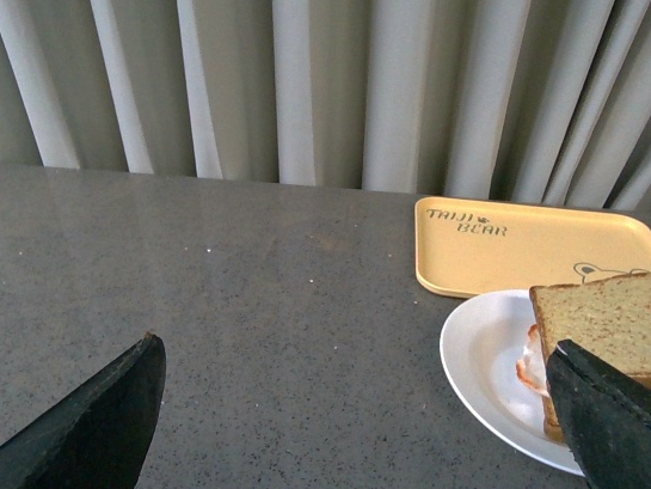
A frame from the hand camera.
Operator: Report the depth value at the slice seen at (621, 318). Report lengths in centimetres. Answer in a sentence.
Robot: That's 38.1 centimeters.
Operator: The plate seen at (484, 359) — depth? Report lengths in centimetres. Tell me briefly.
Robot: Somewhere near 42.3 centimeters.
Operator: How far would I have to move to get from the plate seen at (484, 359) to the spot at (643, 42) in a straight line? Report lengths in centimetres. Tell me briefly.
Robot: Roughly 44.2 centimeters.
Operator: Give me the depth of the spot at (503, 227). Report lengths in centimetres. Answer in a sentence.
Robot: I'd say 64.4 centimeters.
